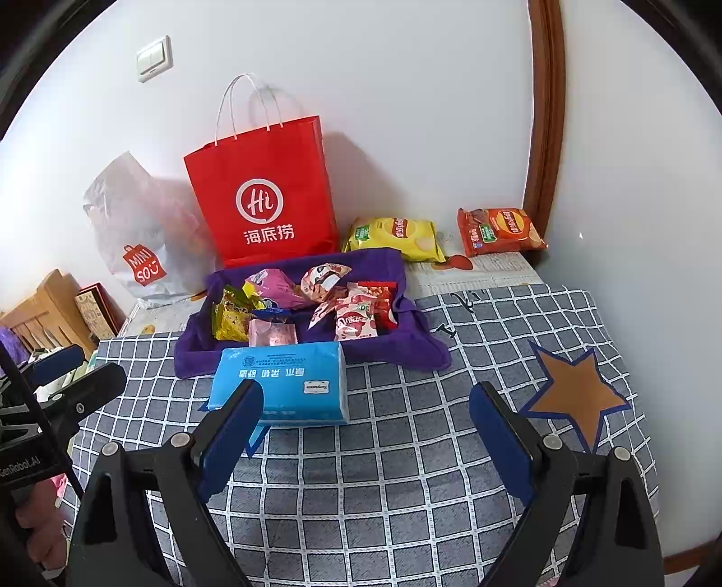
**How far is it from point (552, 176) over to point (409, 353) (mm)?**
526 mm

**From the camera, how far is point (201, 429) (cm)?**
7.2 cm

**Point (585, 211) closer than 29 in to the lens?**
Yes

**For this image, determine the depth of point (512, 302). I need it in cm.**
41.4 cm

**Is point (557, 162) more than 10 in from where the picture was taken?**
Yes

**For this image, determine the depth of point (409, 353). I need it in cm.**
34.2 cm

